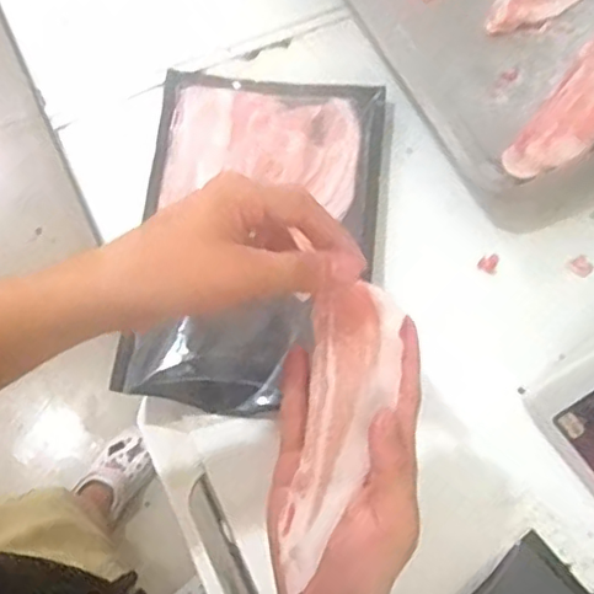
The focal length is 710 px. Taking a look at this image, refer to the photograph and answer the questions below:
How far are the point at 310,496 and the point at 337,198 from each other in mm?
279

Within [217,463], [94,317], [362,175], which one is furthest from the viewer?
[362,175]

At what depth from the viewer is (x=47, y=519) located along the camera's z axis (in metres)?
0.698

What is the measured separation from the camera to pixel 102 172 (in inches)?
25.39

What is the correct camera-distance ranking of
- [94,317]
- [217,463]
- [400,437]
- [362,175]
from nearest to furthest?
[94,317]
[400,437]
[217,463]
[362,175]

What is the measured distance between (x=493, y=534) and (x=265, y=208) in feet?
1.022

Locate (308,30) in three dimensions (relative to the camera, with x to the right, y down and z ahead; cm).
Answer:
(1.0, -25.4, 67.5)

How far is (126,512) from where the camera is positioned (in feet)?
4.800

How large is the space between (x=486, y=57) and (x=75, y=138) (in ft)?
1.284

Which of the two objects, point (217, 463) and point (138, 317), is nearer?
point (138, 317)

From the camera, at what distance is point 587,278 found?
0.604 m

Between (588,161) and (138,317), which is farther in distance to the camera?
(588,161)

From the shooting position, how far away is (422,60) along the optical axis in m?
0.665

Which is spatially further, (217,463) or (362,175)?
(362,175)

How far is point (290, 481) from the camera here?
41.4cm

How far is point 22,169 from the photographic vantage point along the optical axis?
6.142 ft

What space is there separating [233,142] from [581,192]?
303 mm

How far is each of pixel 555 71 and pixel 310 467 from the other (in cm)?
47.2

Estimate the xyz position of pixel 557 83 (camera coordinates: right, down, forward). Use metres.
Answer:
(0.244, -0.200, 0.669)

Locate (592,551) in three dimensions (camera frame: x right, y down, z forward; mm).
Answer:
(220, 190, 538)

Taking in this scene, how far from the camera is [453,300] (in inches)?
23.55

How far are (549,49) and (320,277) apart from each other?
441 mm

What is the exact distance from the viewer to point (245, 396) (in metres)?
0.549
